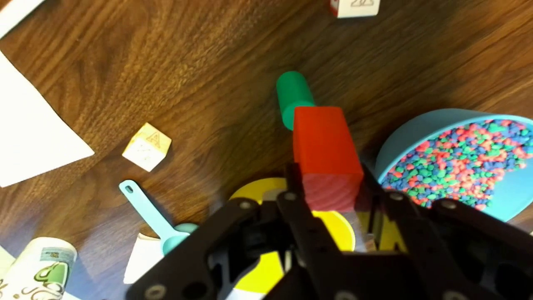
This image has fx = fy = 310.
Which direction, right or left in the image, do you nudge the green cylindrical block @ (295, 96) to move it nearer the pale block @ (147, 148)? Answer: Left
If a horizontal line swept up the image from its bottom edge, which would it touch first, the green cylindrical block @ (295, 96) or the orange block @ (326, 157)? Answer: The orange block
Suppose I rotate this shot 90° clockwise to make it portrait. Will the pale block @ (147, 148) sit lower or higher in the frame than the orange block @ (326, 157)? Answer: Higher
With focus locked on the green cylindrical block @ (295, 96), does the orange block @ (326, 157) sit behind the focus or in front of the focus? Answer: In front of the focus
